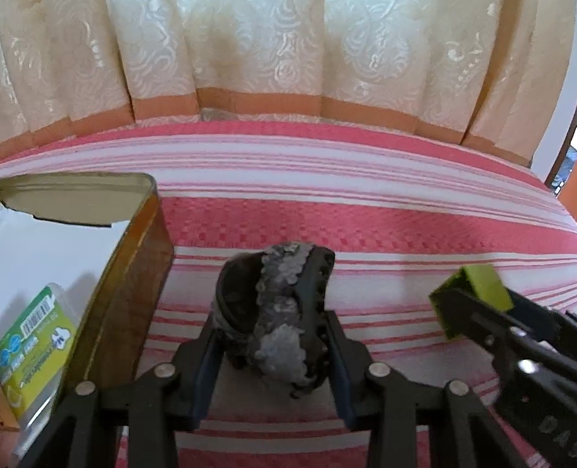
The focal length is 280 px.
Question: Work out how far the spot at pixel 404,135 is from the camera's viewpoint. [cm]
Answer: Depth: 36.0 centimeters.

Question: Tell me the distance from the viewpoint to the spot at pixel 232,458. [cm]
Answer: Close to 8.5 centimeters.

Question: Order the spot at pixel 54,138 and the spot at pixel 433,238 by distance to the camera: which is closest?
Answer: That would be the spot at pixel 433,238.

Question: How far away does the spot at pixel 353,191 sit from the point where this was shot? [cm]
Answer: The depth is 23.5 centimeters.

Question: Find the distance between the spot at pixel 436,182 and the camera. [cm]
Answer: Roughly 27.4 centimeters.

